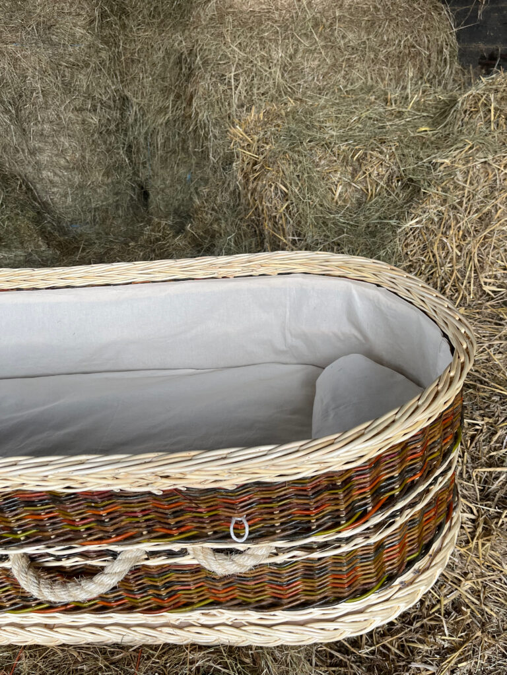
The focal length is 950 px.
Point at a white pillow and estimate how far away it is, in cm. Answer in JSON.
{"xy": [356, 394], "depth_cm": 211.8}
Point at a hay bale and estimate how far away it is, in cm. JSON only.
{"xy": [333, 170], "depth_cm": 265.5}
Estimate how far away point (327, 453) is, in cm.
166.0
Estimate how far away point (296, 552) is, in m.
1.760
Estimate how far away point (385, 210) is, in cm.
260.8
